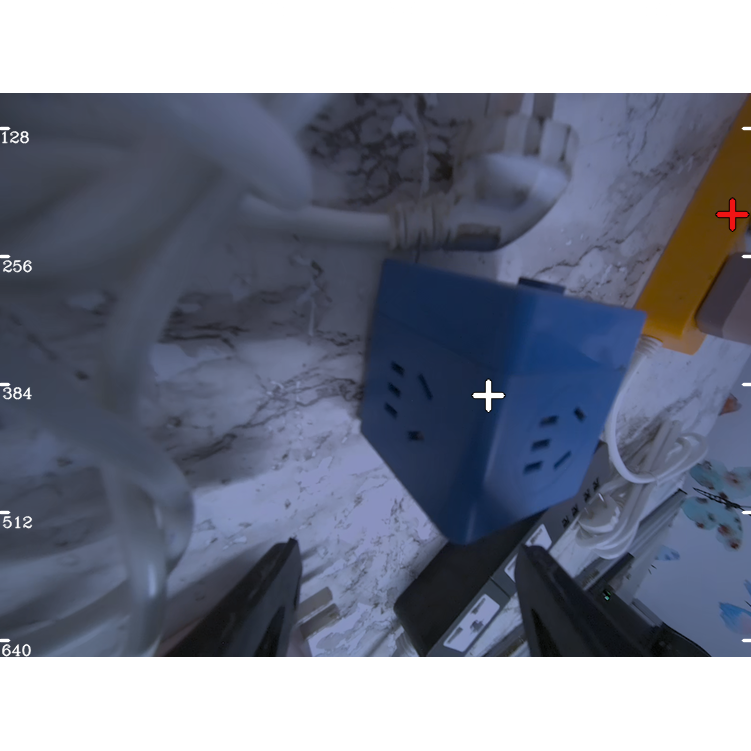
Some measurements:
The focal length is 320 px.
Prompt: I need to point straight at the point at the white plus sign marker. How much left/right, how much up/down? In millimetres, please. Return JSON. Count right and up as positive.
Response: {"right_mm": 18, "up_mm": 53}

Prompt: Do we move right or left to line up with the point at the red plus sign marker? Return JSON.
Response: {"answer": "right"}

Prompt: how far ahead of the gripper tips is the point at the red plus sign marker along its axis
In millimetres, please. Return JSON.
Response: {"answer_mm": 144}

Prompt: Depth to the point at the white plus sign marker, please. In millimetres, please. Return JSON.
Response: {"answer_mm": 71}

